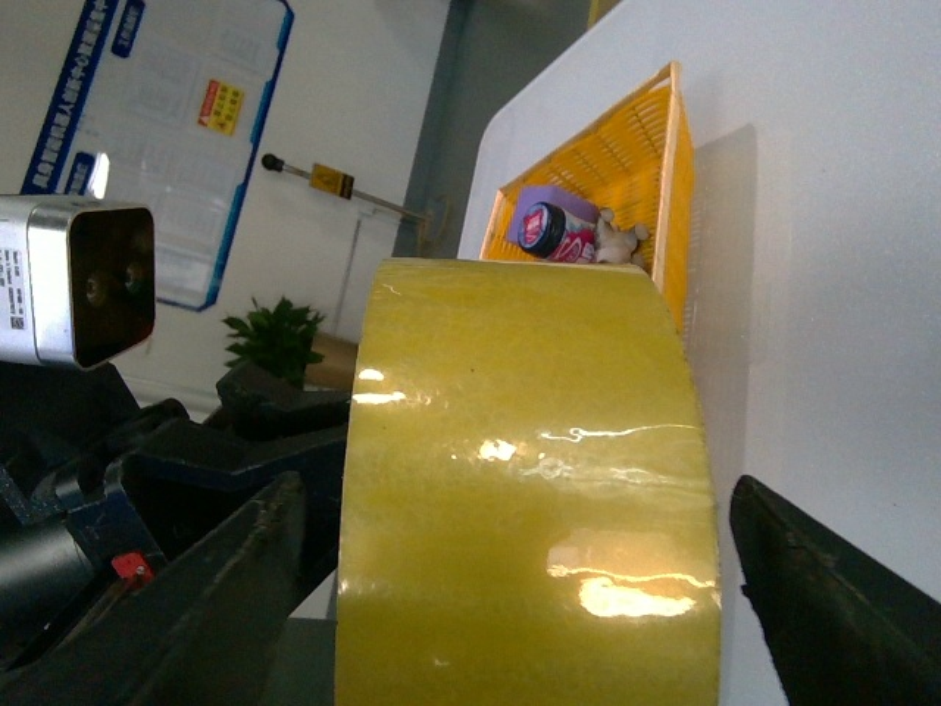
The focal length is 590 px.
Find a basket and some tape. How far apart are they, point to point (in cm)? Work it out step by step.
Basket: pixel (628, 162), depth ≈ 53.5 cm
Tape: pixel (527, 530), depth ≈ 8.1 cm
Offset across the image ≈ 24.6 cm
Depth offset = 53.5 - 8.1 = 45.4 cm
Distance = √(offset across the image² + depth offset²) = √(24.6² + 45.4²) = 51.6 cm
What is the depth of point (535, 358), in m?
0.091
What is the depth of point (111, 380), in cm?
17.5
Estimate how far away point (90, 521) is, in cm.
13.4
